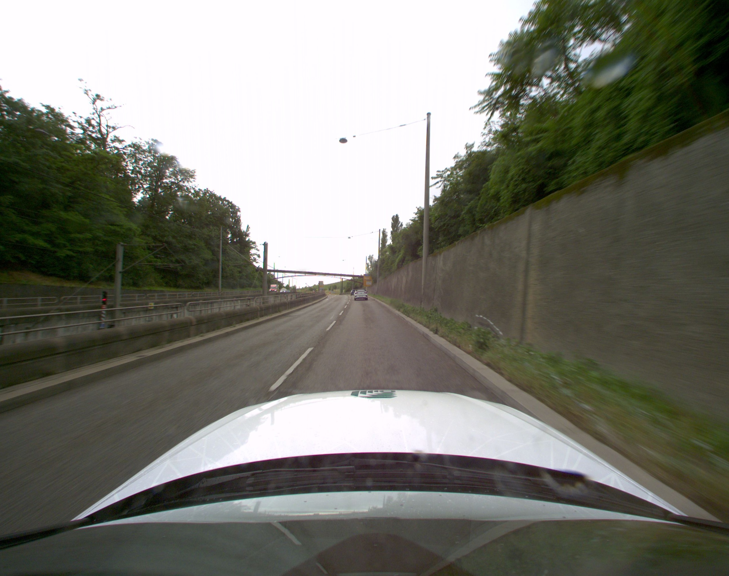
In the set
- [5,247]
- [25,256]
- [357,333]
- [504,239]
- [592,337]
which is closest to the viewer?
[592,337]

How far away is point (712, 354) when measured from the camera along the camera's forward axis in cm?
263

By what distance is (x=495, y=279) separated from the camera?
731 centimetres

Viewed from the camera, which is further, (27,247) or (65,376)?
(27,247)

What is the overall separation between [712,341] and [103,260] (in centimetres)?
3833

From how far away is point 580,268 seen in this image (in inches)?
172

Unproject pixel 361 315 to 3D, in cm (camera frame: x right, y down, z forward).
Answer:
(-46, 168, 1605)

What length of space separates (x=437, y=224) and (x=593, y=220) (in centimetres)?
1274

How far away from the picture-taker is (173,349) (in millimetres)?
6674

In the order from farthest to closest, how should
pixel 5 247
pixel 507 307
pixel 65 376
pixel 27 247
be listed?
pixel 27 247, pixel 5 247, pixel 507 307, pixel 65 376

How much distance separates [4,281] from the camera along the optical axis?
18.1 metres

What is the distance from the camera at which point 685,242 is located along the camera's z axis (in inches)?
117

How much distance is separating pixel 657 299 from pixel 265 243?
16170 millimetres

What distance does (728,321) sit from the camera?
8.37ft

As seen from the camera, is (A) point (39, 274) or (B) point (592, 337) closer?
(B) point (592, 337)

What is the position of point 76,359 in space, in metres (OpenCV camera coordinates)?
(-5.22, 1.29, 4.86)

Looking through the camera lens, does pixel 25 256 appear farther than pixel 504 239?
Yes

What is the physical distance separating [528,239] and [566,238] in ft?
3.97

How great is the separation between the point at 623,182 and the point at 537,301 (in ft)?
7.77

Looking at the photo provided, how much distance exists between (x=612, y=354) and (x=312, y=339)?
7006 mm

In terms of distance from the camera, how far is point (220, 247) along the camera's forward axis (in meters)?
46.8

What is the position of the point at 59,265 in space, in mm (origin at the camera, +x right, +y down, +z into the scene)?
(-24812, -1659, 21831)

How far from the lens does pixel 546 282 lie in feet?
17.1
